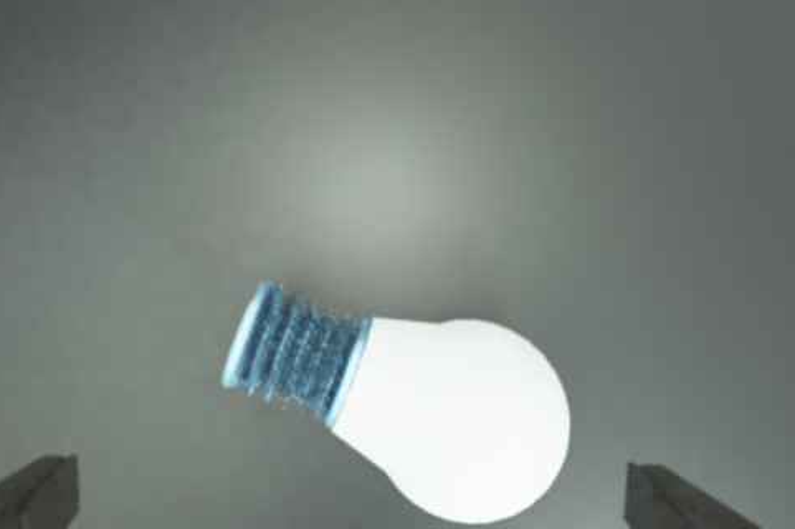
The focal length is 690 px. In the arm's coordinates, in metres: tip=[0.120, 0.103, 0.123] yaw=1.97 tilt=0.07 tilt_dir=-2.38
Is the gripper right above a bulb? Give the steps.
Bulb: pixel (417, 400)
Going straight down, the gripper lands at: (357, 419)
Error right in the picture ≈ 0.012 m
Error up in the picture ≈ 0.005 m
Picture right, in the arm's axes = (cos(yaw), sin(yaw)) = (cos(1.97), sin(1.97)) = (-0.389, 0.921)
Picture up, in the arm's axes = (-sin(yaw), cos(yaw)) = (-0.921, -0.389)
Move = error right * picture right + error up * picture up = 0.012 * (-0.389, 0.921) + 0.005 * (-0.921, -0.389) = (-0.009, 0.009) m
Goal = tip + move = (0.120, 0.103) + (-0.009, 0.009) = (0.111, 0.112) m
Length of the move = sqrt((-0.009)^2 + 0.009^2) = 0.013 m
Lined up (within 0.02 m)? 0.013 < 0.02, so yes
